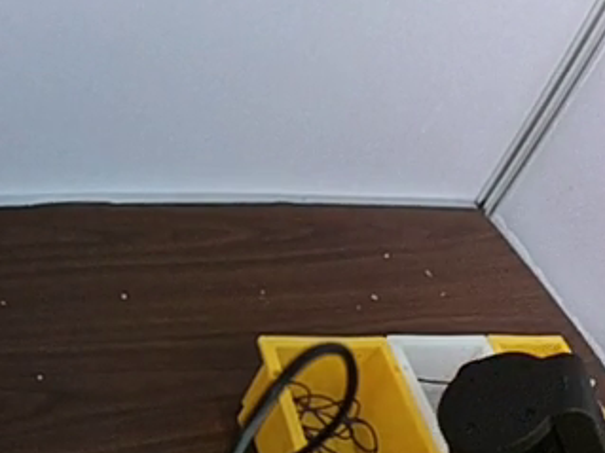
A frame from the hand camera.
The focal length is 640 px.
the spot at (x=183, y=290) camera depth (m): 0.596
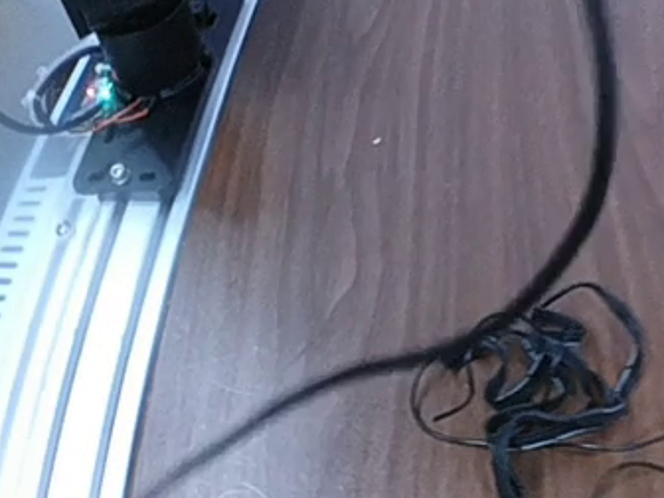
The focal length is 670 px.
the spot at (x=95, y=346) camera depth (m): 0.336
